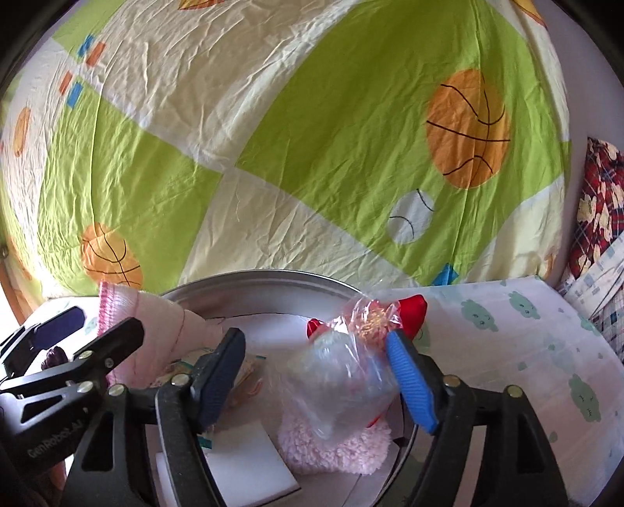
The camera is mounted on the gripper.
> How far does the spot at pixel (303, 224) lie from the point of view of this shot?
approximately 29.1cm
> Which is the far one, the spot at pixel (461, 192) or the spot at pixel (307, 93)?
the spot at pixel (461, 192)
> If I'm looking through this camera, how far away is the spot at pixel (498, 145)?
approximately 21.4cm
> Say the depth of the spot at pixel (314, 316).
approximately 26.4cm
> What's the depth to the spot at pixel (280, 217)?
approximately 28.6cm
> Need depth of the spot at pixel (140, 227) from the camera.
approximately 26.1cm
